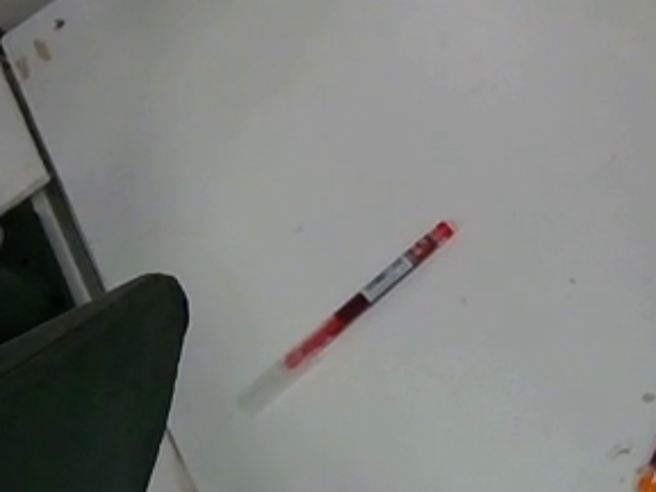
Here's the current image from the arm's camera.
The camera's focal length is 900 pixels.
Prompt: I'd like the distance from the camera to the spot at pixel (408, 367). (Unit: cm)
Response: 45.9 cm.

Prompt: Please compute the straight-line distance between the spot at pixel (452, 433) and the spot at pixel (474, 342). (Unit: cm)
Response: 4.6 cm.

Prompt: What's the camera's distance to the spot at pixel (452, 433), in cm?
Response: 43.5 cm.

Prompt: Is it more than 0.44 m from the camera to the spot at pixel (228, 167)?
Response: Yep.

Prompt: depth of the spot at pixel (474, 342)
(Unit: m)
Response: 0.449 m.

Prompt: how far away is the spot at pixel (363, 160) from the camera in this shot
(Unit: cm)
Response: 53.0 cm.

